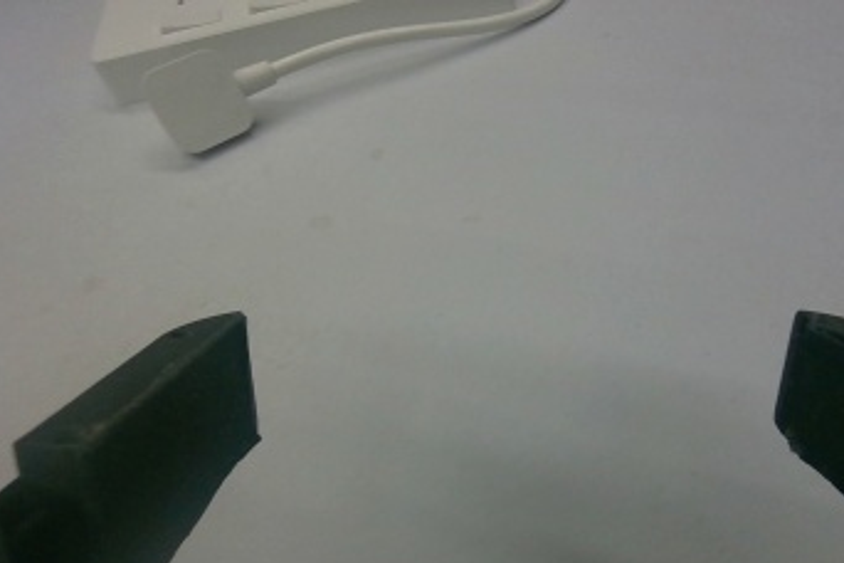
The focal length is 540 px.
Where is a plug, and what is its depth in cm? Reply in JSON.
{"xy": [196, 90], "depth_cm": 22.6}
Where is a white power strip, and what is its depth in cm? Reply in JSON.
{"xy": [154, 30], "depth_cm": 26.7}
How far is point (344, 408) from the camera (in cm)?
16.0
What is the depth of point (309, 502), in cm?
14.4
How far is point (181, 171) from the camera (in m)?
0.237
